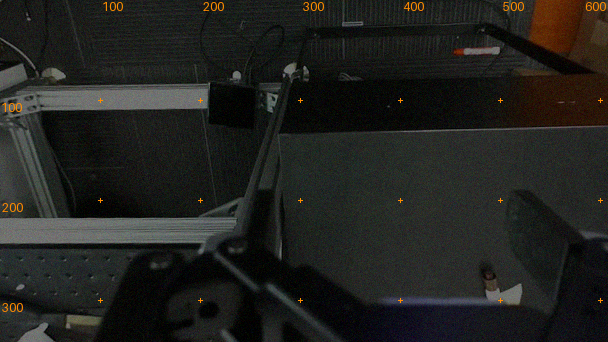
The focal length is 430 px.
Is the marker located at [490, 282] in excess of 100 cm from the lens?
No.
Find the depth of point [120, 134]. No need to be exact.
Looks like 127 cm.
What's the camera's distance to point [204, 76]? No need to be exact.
Roughly 121 cm from the viewpoint.
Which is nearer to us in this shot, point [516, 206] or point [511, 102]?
Point [516, 206] is nearer.
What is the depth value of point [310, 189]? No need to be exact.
Its depth is about 53 cm.
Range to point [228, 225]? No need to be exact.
Roughly 52 cm from the viewpoint.
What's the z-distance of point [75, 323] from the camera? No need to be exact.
I'd say 53 cm.
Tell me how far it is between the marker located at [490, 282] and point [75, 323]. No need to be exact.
They're about 53 cm apart.
